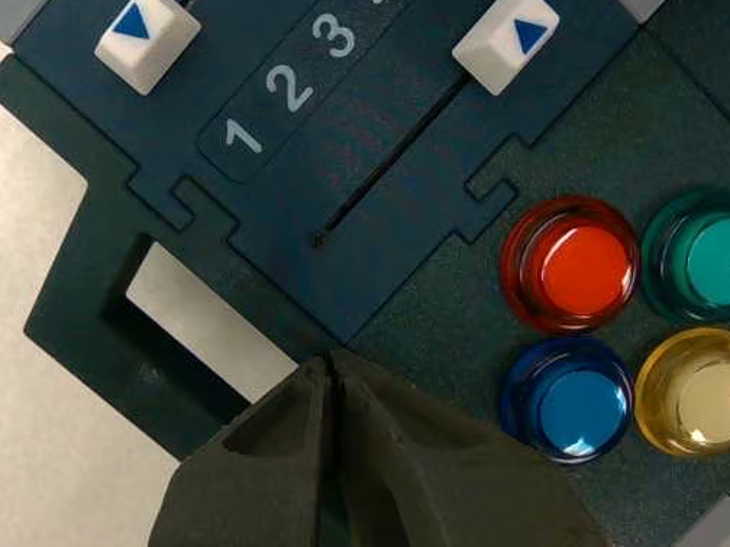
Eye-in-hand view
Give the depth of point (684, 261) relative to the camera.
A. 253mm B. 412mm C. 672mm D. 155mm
D.
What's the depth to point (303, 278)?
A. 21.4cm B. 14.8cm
B.
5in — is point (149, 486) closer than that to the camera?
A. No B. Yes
A.
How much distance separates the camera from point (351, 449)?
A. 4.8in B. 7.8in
A.
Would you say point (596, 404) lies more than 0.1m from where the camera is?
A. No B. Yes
B.
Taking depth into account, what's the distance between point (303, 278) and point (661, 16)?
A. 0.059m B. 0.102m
B.
